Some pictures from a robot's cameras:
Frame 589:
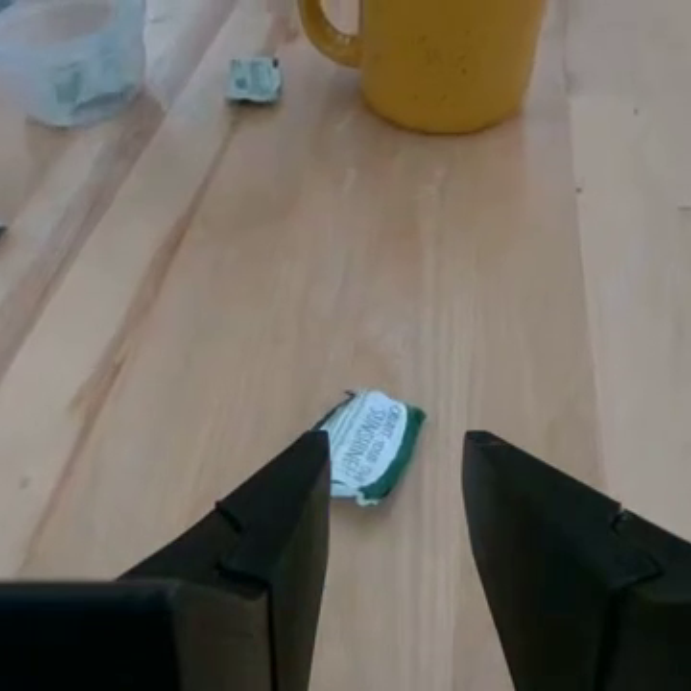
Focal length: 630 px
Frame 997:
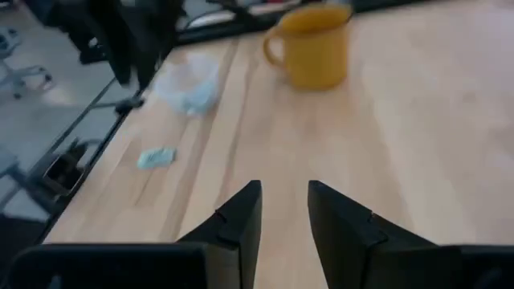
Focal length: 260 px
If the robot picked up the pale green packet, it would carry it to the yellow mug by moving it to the right in the frame.
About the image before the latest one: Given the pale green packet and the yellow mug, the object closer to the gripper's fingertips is the pale green packet.
